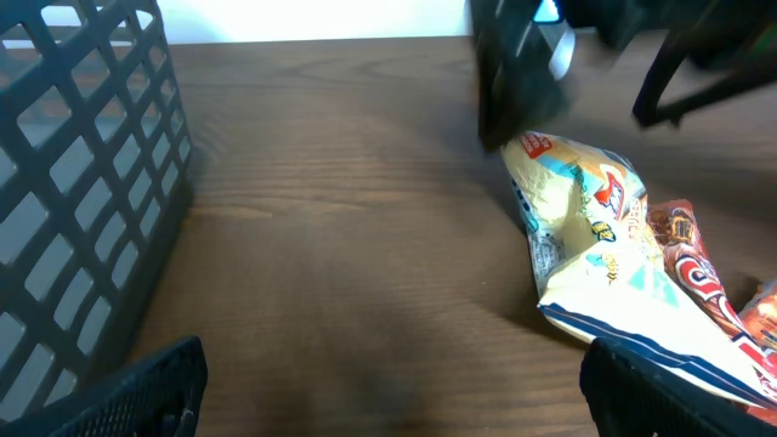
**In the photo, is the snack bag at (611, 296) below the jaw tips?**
no

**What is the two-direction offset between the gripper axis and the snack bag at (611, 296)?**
103 mm right, 41 mm down

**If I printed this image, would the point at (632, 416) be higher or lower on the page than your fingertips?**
lower

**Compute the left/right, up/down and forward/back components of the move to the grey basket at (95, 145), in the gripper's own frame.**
134 mm left, 25 mm up, 102 mm forward

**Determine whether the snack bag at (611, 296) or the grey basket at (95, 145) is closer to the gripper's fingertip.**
snack bag

